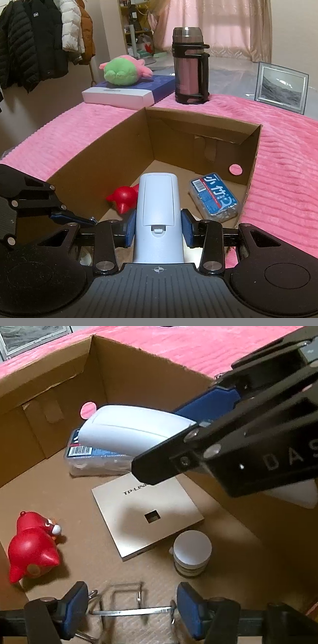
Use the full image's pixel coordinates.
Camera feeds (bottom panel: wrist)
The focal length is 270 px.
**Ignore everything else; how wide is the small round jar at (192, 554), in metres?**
0.031

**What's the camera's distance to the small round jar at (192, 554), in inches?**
8.1

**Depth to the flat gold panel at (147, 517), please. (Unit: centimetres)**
25.6

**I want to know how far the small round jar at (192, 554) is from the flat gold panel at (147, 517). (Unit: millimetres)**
67

